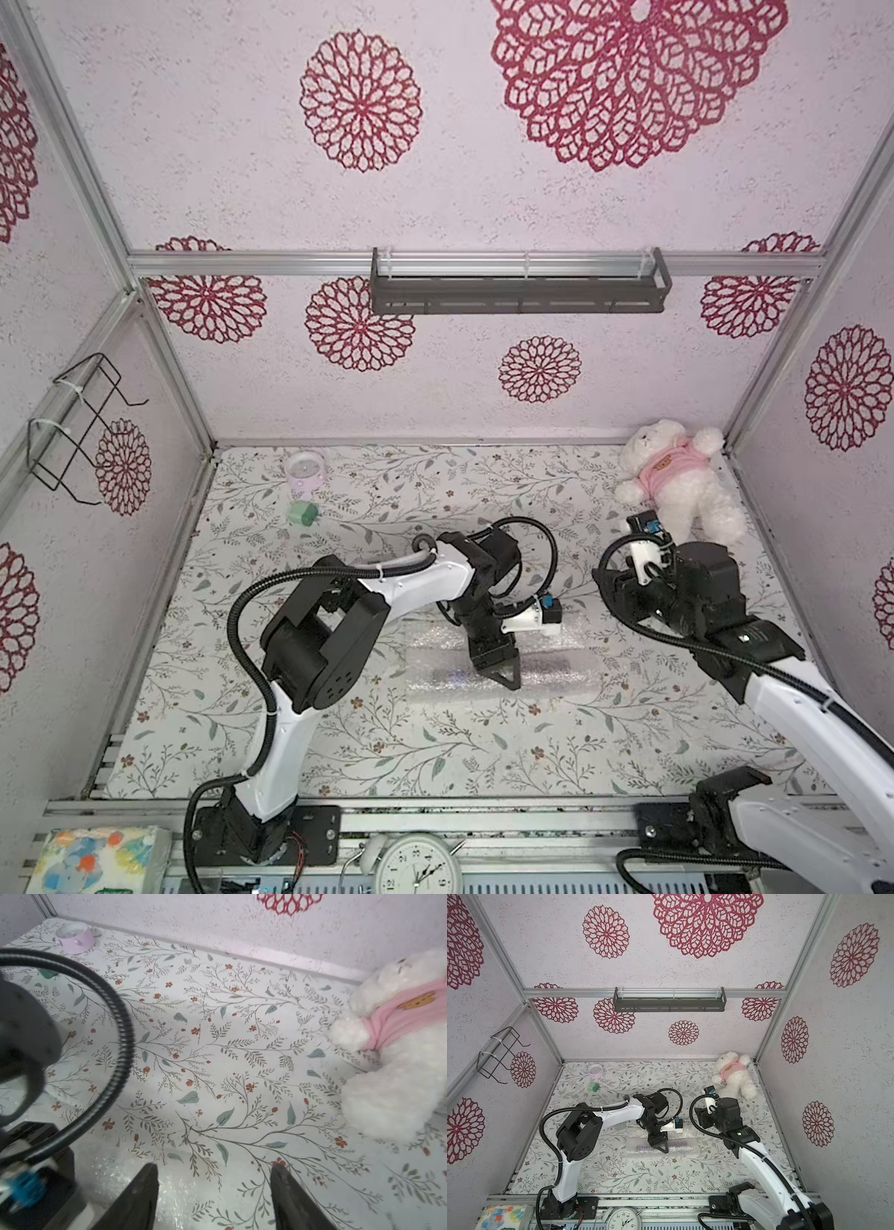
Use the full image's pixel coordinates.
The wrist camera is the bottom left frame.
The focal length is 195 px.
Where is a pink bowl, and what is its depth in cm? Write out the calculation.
Location: (74, 938)
Opposite edges: (59, 945), (91, 931)
Size in the image = sqrt((91 - 59)^2 + (945 - 931)^2) = 35 px
Physical size: about 8.6 cm
Distance = focal length * physical size / size in the image = 195 * 8.6 / 35 = 47.9 cm
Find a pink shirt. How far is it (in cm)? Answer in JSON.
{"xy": [434, 1013], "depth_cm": 26.1}
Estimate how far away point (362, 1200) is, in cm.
23.3
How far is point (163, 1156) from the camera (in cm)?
26.2
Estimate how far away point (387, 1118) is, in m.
0.209
